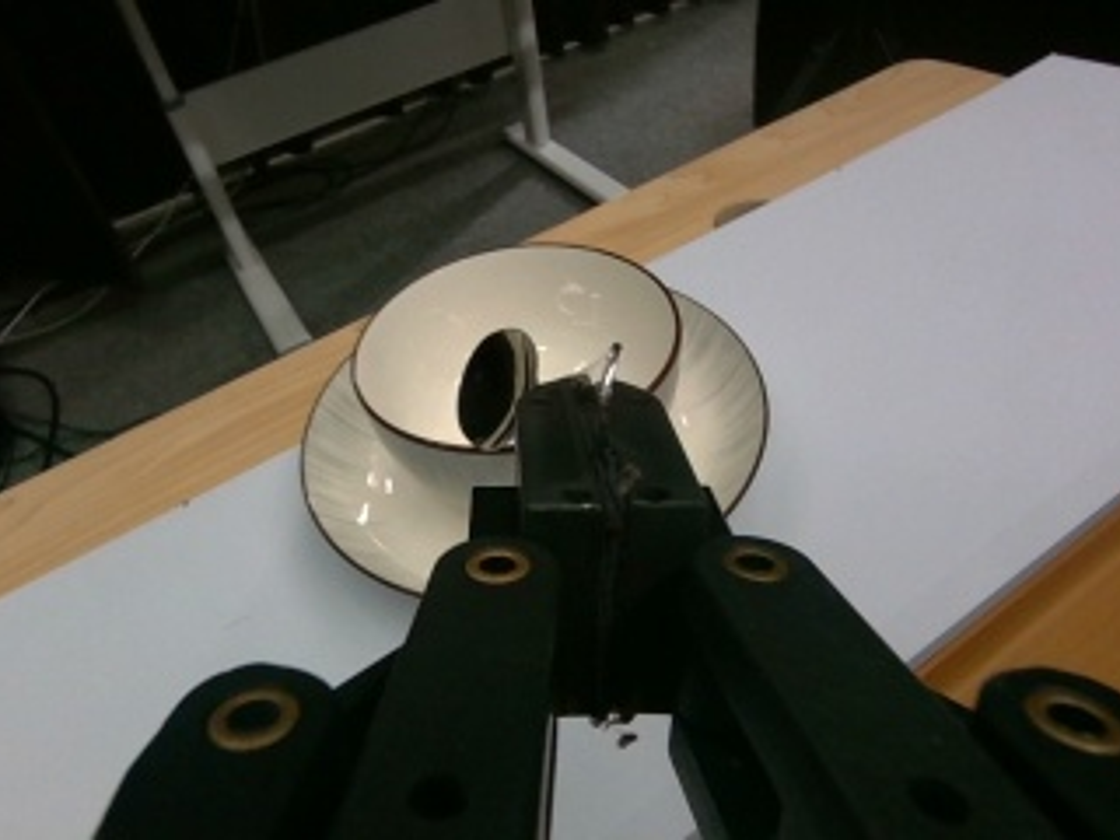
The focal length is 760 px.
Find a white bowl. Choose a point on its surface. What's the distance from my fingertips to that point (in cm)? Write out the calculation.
Where the fingertips would meet: pixel (576, 471), depth ≈ 11.4 cm
White bowl: pixel (565, 292), depth ≈ 30.5 cm
Forward = object depth − fingertip depth = 30.5 − 11.4 = 19.1 cm
Right of the fingertips ≈ 1.2 cm
Down from the fingertips ≈ -5.9 cm
Straight-line distance = √(forward² + right² + down²) = √(19.1² + 1.2² + (-5.9)²) = 20.0 cm
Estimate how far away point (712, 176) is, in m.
0.50
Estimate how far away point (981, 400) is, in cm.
30.5
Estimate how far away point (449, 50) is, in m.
1.64
